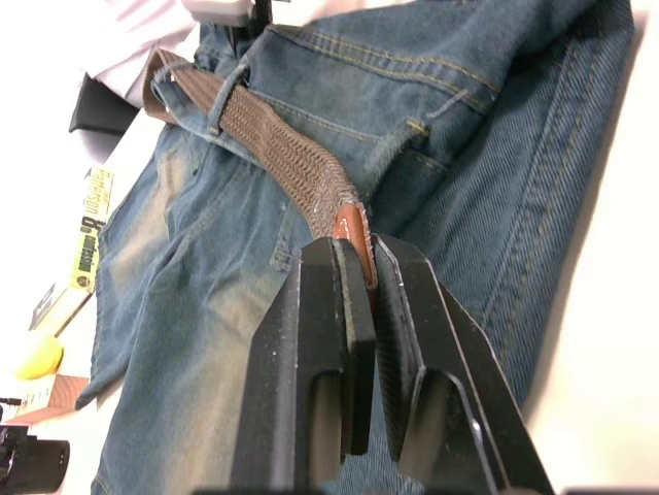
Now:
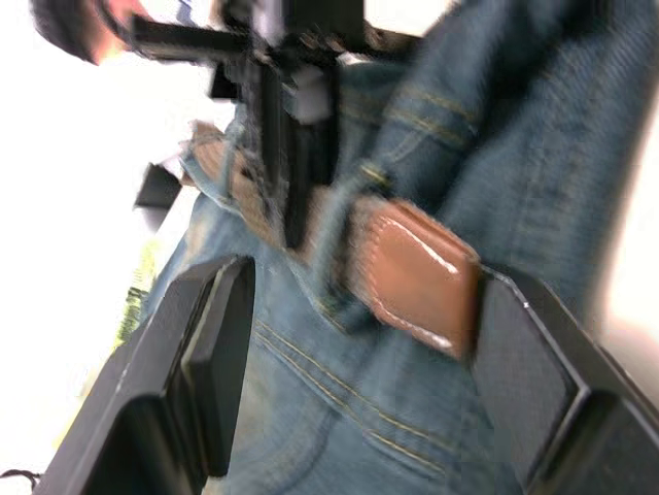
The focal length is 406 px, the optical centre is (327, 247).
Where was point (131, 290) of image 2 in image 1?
[84, 219]
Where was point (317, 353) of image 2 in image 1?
hidden
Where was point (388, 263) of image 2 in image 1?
moved
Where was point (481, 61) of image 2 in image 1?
[508, 46]
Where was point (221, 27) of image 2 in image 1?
out of view
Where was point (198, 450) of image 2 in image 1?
on the gripper
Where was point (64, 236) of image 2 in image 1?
out of view
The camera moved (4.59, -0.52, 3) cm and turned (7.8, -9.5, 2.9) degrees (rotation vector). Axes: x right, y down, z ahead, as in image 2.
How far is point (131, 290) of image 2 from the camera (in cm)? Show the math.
Match in image 1: (84, 219)
Lens distortion: small
Without the rotation = (84, 219) rotated by (-7.8, 9.5, -2.9) degrees = (168, 284)
Disparity in x = 168 − 131 = 37 px
Pixels from centre = 168 − 327 = -159 px
Depth = (focal length × move right − pixels from centre × move ahead) ÷ disparity = (406 × 4.59 − (-159) × 3) ÷ 37 = (1863.54 − (-477)) ÷ 37 = 2340.54 ÷ 37 = 63.3 cm
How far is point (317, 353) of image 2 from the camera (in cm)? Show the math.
Match in image 1: hidden, so can't triangulate
Estimated depth ≈ 16.0 cm
